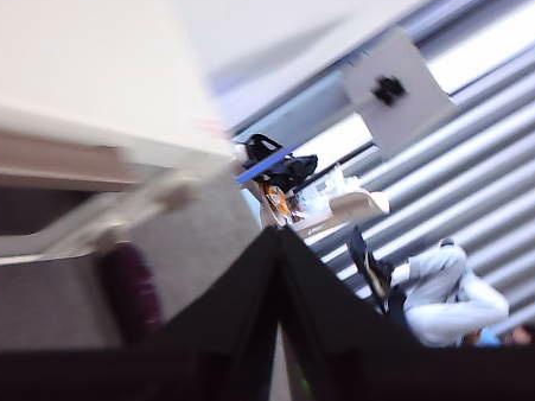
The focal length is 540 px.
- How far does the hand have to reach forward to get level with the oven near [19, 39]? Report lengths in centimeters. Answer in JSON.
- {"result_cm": 18.9}
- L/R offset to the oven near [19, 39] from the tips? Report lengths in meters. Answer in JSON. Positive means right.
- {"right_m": -0.141}
